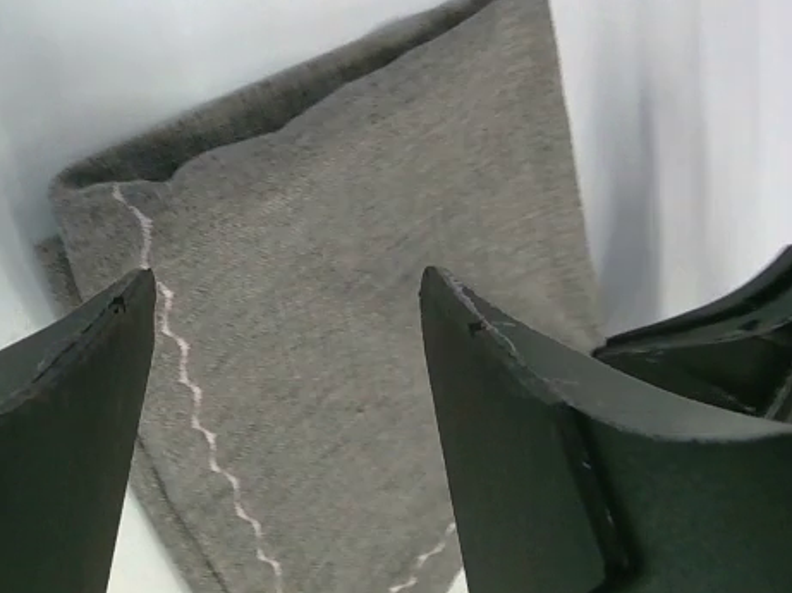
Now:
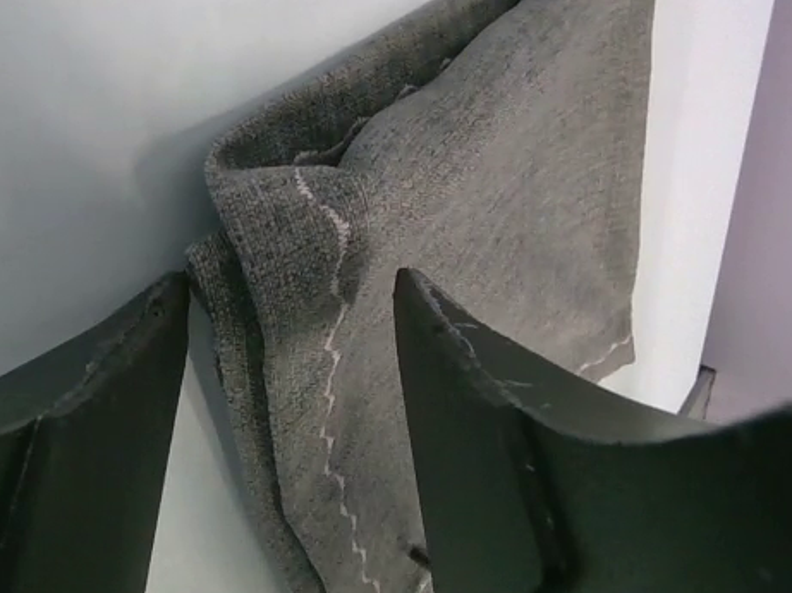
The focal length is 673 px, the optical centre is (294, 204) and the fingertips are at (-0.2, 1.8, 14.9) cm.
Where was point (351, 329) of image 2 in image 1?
[189, 318]
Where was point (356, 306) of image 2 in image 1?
[188, 298]
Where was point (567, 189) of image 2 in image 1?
[501, 239]
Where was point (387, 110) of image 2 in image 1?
[222, 147]
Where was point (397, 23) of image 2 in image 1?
[255, 83]
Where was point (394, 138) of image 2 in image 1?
[210, 161]
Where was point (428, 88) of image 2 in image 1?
[275, 132]
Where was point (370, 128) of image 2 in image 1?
[197, 157]
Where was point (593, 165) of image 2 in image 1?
[526, 215]
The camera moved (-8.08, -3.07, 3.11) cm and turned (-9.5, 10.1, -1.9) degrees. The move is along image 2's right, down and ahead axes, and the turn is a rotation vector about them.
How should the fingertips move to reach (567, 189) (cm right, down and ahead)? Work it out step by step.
In image 1: (501, 239)
Lens distortion: small
Without the rotation = (501, 239) rotated by (9.5, -10.1, 1.9) degrees = (378, 132)
Disparity in x = 378 − 567 = -189 px
Pixels from centre = 378 − 294 = 84 px
Depth = (focal length × move right − pixels from centre × move ahead) / disparity = (673 × (-8.08) − 84 × 3.11) / (-189) = (-5437.84 − 261.24) / (-189) = -5699.08 / (-189) = 30.2 cm
Right of the camera = (x − centre x) × depth / focal length = (567 − 294) × 30.2 / 673 = 12.3 cm
Down from the camera = (y − centre y) × depth / focal length = (189 − 204) × 30.2 / 673 = -0.7 cm
From the fingertips = (right, down, depth) − fingertips = (12.3, -0.7, 30.2) − (-0.2, 1.8, 14.9) = (12.5, -2.5, 15.3) cm
Would closing now pinch that exact spot? no
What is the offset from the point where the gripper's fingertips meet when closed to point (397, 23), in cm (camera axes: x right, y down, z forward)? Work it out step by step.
In image 1: (255, 83)
Lens distortion: small
Without the rotation = (255, 83) rotated by (9.5, -10.1, 1.9) degrees = (135, -45)
Disparity in x = 135 − 397 = -262 px
Pixels from centre = 135 − 294 = -159 px
Depth = (focal length × move right − pixels from centre × move ahead) / disparity = (673 × (-8.08) − (-159) × 3.11) / (-262) = (-5437.84 − (-494.49)) / (-262) = -4943.35 / (-262) = 18.9 cm
Right of the camera = (x − centre x) × depth / focal length = (397 − 294) × 18.9 / 673 = 2.9 cm
Down from the camera = (y − centre y) × depth / focal length = (23 − 204) × 18.9 / 673 = -5.1 cm
From the fingertips = (right, down, depth) − fingertips = (2.9, -5.1, 18.9) − (-0.2, 1.8, 14.9) = (3.1, -6.9, 4.0) cm
Would closing now pinch that exact spot? no
